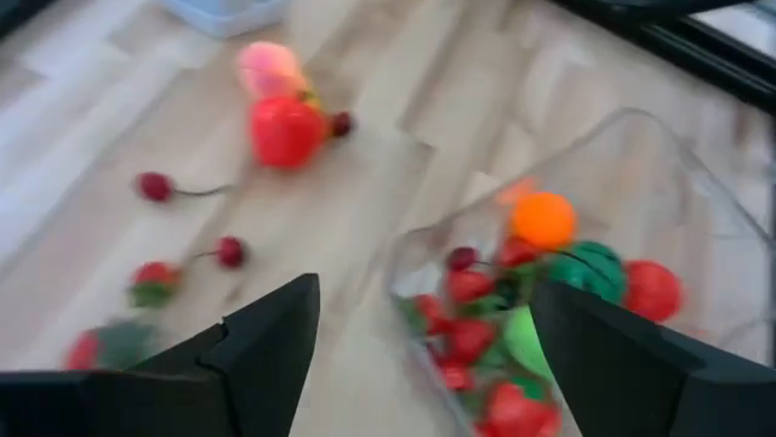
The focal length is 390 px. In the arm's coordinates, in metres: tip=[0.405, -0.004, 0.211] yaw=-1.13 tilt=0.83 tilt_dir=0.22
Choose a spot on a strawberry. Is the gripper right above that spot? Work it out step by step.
Strawberry: pixel (473, 333)
Spot straight below the gripper: (341, 368)
Gap right in the image: about 0.090 m
Gap up in the image: about 0.023 m
Image right, in the arm's axes = (cos(yaw), sin(yaw)) = (cos(-1.13), sin(-1.13)) = (0.427, -0.904)
Image up, in the arm's axes = (-sin(yaw), cos(yaw)) = (0.904, 0.427)
Move = gap right * image right + gap up * image up = 0.090 * (0.427, -0.904) + 0.023 * (0.904, 0.427) = (0.059, -0.072) m
New position = tip + move = (0.405, -0.004) + (0.059, -0.072) = (0.464, -0.076) m
Length of the move = sqrt(0.059^2 + (-0.072)^2) = 0.093 m
Lined up (within 0.02 m)? 0.093 >= 0.02, so no
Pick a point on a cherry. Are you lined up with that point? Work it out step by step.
Cherry: pixel (464, 255)
Spot straight below the gripper: (341, 368)
Gap right in the image: about 0.091 m
Gap up in the image: about 0.085 m
Image right, in the arm's axes = (cos(yaw), sin(yaw)) = (cos(-1.13), sin(-1.13)) = (0.427, -0.904)
Image up, in the arm's axes = (-sin(yaw), cos(yaw)) = (0.904, 0.427)
Move = gap right * image right + gap up * image up = 0.091 * (0.427, -0.904) + 0.085 * (0.904, 0.427) = (0.116, -0.046) m
New position = tip + move = (0.405, -0.004) + (0.116, -0.046) = (0.521, -0.050) m
Length of the move = sqrt(0.116^2 + (-0.046)^2) = 0.125 m
Lined up (within 0.02 m)? 0.125 >= 0.02, so no
